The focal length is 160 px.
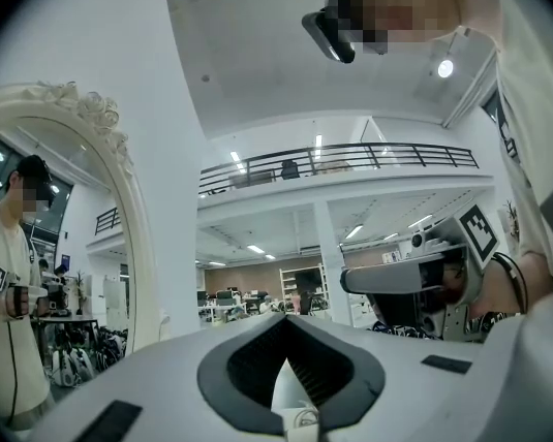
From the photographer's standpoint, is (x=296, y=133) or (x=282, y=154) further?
(x=296, y=133)

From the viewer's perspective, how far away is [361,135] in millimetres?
4196

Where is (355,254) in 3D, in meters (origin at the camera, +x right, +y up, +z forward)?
(2.742, -1.154, 4.965)

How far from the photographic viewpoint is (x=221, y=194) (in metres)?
2.81

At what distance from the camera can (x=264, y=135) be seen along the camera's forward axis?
4.27m

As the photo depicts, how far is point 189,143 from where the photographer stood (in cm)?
64.6

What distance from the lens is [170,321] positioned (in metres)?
0.34

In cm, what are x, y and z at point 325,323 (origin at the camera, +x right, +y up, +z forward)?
(3.0, -6.4, 8.2)

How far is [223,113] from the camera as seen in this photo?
3.53 metres

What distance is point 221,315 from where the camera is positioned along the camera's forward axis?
4.68m

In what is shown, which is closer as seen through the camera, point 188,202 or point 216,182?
point 188,202

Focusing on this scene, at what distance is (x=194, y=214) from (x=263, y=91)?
402.7cm

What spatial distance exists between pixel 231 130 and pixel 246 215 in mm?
2651

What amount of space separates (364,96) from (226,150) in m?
4.09

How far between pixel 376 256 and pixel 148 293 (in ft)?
19.77

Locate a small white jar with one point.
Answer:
(303,420)

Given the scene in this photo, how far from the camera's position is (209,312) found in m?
4.81

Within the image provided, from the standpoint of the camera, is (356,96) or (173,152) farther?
(356,96)
